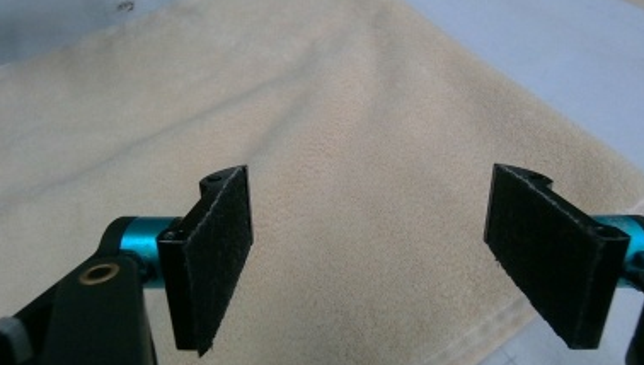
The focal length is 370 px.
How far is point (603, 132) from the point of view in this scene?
8.16 inches

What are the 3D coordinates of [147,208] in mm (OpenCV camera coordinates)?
(-97, 15, 209)

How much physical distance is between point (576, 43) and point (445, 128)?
129 mm

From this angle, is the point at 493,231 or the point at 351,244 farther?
the point at 351,244

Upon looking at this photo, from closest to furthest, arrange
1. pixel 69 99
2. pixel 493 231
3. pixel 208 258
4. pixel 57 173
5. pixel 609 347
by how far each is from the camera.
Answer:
pixel 208 258 → pixel 493 231 → pixel 609 347 → pixel 57 173 → pixel 69 99

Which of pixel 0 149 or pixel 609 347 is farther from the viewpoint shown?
pixel 0 149

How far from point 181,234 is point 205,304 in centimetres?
1.5

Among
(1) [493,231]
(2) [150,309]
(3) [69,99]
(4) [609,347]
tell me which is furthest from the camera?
(3) [69,99]

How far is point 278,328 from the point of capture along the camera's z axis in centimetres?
16.4

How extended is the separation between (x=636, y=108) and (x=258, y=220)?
232 millimetres

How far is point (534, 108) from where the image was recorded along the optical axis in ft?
0.73

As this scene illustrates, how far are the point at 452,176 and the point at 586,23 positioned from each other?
0.18 m

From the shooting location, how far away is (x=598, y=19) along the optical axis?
0.27 metres

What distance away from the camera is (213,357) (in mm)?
160

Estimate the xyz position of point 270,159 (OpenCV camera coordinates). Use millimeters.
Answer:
(-31, -14, 221)

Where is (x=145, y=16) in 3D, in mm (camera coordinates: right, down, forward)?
(-159, -151, 334)

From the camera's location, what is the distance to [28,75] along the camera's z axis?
0.30 metres

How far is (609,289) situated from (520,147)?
155 mm

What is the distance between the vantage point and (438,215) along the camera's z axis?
0.19 metres

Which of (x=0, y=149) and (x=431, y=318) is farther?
(x=0, y=149)

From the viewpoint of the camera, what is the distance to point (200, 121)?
0.24 meters

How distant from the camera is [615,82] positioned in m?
0.23

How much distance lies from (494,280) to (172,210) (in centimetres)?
16.8
